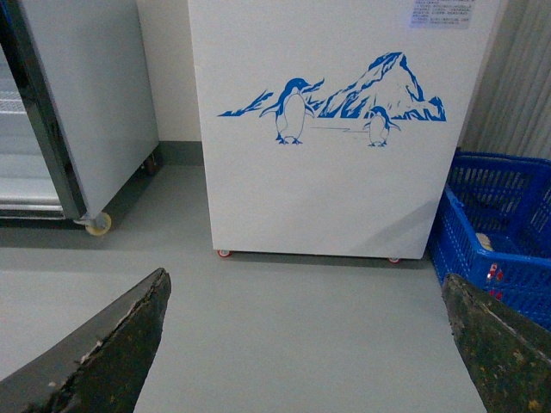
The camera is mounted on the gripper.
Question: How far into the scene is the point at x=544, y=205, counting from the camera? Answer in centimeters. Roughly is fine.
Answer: 83 cm

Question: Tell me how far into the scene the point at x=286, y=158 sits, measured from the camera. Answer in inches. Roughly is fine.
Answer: 27 in

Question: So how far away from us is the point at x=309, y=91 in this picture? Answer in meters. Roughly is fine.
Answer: 0.62 m

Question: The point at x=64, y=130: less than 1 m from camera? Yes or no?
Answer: Yes

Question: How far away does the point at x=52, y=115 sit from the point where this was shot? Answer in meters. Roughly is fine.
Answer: 0.70 m

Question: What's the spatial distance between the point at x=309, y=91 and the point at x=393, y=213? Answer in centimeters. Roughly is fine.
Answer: 32 cm

